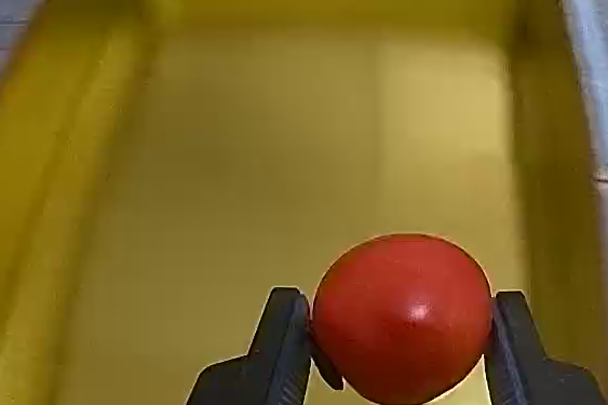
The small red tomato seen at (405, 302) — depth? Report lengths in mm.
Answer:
About 100 millimetres
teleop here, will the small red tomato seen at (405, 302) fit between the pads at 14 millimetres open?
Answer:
No
